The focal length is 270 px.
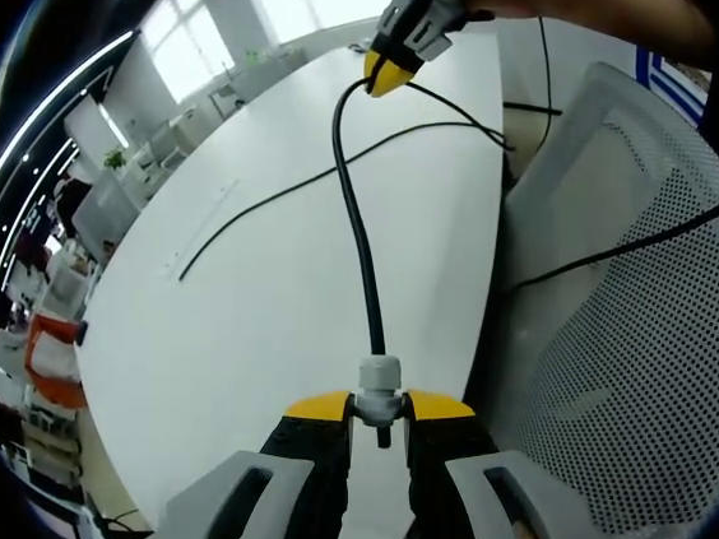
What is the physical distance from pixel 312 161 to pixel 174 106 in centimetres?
427.6

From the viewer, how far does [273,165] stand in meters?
0.571

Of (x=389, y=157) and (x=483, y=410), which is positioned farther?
(x=389, y=157)

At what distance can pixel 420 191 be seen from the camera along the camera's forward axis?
1.249 feet

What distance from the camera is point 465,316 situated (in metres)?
0.262

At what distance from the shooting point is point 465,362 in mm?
236

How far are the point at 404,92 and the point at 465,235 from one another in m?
0.541

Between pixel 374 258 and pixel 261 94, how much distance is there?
1344mm

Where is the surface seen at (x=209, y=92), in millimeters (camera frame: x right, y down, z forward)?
(-1989, -2283, 2544)

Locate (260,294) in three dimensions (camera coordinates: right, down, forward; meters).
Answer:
(-0.140, 0.036, 0.362)

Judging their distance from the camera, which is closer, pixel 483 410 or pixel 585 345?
pixel 585 345

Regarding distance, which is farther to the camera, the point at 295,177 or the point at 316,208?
the point at 295,177

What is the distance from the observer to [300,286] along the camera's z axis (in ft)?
1.146

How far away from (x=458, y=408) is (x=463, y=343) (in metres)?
0.181

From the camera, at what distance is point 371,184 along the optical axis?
0.422 meters

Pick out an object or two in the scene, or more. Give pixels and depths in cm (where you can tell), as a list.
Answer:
- gland (380, 390): 11.2 cm
- cable (355, 218)

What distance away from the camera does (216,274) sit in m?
0.421

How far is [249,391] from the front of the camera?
0.286 metres
